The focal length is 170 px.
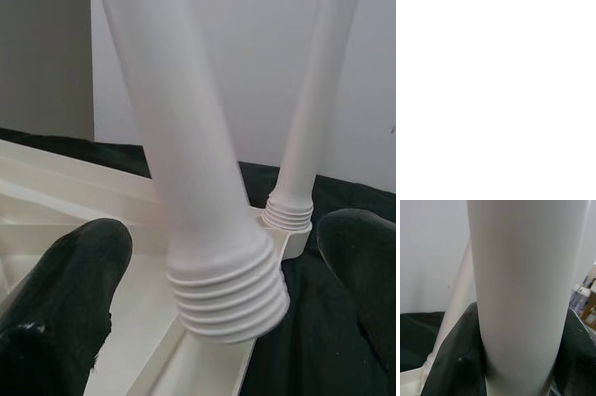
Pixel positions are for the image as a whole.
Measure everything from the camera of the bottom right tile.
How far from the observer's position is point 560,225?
51 mm

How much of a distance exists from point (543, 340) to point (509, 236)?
3.6 centimetres

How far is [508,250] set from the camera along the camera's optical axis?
2.10 inches

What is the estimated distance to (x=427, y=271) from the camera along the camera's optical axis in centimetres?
46.9

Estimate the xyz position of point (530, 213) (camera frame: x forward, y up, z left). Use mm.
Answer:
(48, 25, -10)

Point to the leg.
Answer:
[518,281]

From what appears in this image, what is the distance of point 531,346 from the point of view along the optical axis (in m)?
0.06

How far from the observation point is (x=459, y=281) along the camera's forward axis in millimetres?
269

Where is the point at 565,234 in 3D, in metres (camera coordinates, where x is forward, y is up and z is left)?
(0.053, 0.020, -0.022)

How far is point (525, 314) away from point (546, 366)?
0.02 m

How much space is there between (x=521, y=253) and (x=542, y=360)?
38 mm

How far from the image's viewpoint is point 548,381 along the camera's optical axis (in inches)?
2.61

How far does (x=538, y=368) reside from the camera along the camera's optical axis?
0.197 feet

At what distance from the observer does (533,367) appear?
0.194 ft

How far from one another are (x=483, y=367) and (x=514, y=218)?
0.05 m
